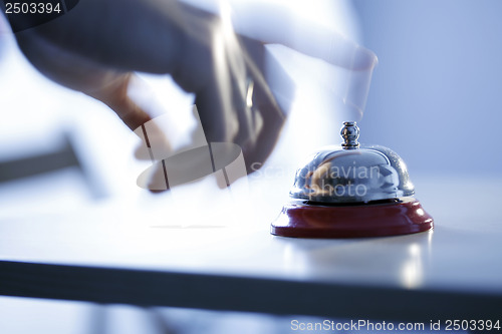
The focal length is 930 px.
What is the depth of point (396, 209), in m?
0.487
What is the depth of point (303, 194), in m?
0.506
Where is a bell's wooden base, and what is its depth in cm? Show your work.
Position in the image: (351, 220)
Endpoints: (273, 222), (432, 218)
Span in pixels = sqrt((432 - 273)^2 + (222 - 218)^2) = 159 px
Actual span ≈ 8.3 cm
Depth = focal length * actual span / span in pixels = 930 * 8.3 / 159 = 48.5 cm
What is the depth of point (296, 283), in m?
0.385
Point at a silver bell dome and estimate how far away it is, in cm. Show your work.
Position in the image: (352, 174)
Endpoints: (295, 177), (407, 170)
Span in pixels = sqrt((407 - 295)^2 + (177 - 170)^2) = 112 px
Actual span ≈ 6.0 cm
Depth = focal length * actual span / span in pixels = 930 * 6.0 / 112 = 49.8 cm
